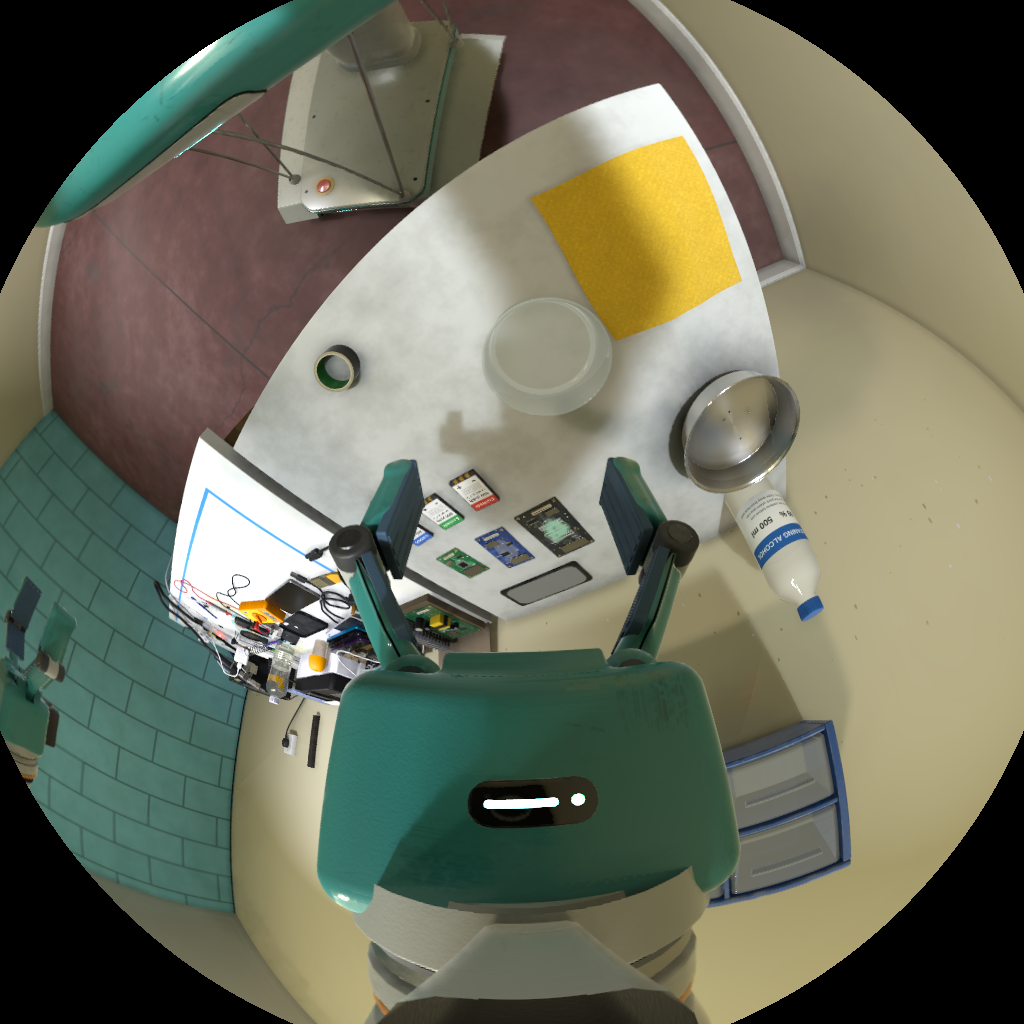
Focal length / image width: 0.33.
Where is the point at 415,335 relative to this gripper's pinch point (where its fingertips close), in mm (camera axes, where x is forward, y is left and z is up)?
(105, 79, 136)

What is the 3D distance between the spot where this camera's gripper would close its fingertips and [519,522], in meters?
0.279

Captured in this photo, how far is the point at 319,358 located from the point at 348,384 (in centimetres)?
3.6

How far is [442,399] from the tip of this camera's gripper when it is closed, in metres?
0.189

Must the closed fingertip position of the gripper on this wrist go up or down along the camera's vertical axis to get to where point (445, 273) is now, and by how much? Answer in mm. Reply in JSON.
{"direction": "up", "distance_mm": 170}

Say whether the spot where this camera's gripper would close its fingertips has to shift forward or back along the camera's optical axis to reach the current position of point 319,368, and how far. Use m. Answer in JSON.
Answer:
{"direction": "forward", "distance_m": 0.104}

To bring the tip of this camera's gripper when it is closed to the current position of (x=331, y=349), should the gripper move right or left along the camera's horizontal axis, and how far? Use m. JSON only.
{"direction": "left", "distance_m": 0.151}

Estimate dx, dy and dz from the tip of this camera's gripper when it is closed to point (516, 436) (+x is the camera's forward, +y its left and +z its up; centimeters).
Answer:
(18.6, -0.4, 6.5)

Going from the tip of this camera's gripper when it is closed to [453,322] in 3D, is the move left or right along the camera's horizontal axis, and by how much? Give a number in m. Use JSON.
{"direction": "left", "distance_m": 0.047}

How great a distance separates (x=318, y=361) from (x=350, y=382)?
35 millimetres

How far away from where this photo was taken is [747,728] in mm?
286

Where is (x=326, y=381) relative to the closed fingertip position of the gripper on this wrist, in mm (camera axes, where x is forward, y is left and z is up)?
(115, 165, 107)

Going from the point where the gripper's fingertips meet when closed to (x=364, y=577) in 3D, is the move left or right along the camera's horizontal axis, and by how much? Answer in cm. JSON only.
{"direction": "left", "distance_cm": 4.1}

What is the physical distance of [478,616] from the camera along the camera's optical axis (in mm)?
611

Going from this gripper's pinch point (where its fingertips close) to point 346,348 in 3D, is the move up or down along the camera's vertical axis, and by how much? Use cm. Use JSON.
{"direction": "up", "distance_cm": 12.9}

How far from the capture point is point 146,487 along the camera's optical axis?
1.200m

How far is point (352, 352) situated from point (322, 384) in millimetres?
39

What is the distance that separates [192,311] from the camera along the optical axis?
2.144ft

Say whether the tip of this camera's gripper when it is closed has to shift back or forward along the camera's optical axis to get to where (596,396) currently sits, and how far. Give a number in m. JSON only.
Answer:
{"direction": "forward", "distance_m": 0.155}

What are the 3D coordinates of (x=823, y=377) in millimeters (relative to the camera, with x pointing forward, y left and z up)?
(432, -633, 273)
